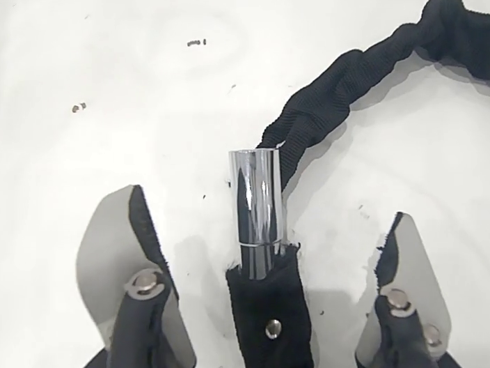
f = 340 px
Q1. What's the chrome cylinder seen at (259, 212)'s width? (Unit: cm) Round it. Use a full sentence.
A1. Measured across, the chrome cylinder seen at (259, 212) comes to 2 centimeters.

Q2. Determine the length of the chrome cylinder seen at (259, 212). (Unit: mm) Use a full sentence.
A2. The true length of the chrome cylinder seen at (259, 212), not its pixel size, is 45 millimeters.

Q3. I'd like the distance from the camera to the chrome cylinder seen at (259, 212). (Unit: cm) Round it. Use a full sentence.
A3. Seen from the camera, the chrome cylinder seen at (259, 212) lies at a depth of 12 centimeters.

